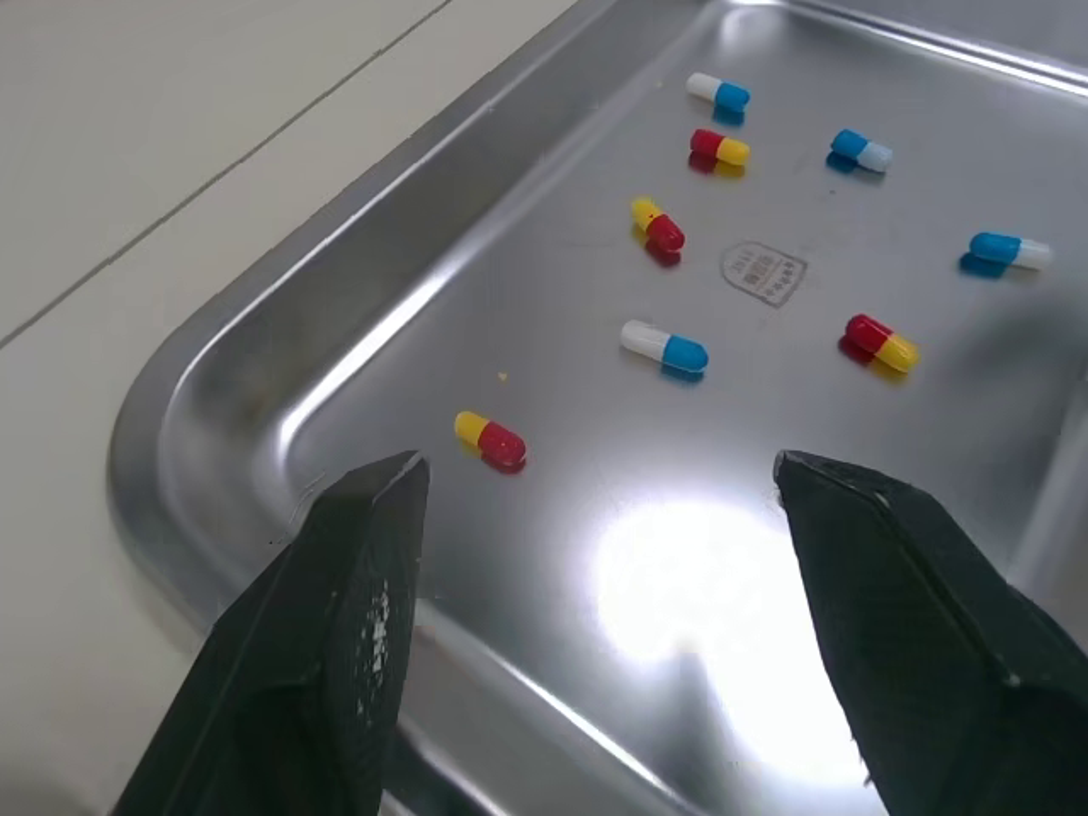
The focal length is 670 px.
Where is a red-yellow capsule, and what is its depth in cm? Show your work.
Location: (490, 439)
Edge pixels: (455, 421), (525, 463)
Apparent size = sqrt((525 - 455)^2 + (463 - 421)^2) = 82 px
True size ≈ 2.0 cm
Depth = focal length * true size / apparent size = 670 * 2.0 / 82 = 16.3 cm
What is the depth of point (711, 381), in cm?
17.1
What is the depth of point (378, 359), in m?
0.18
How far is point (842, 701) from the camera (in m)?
0.08
